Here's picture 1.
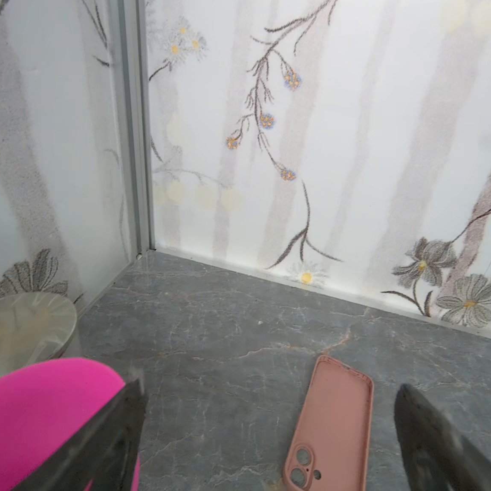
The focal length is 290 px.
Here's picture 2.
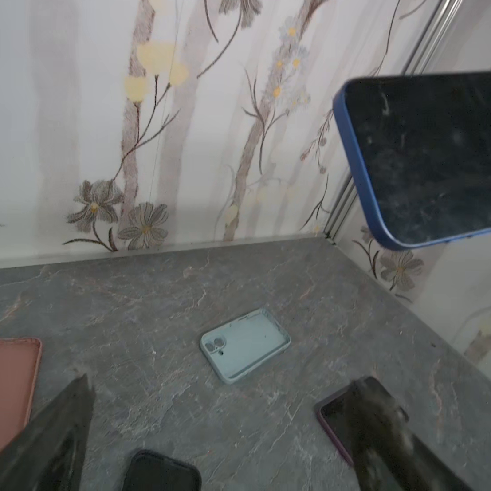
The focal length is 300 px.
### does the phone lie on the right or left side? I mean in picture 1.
Right

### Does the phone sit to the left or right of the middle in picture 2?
Left

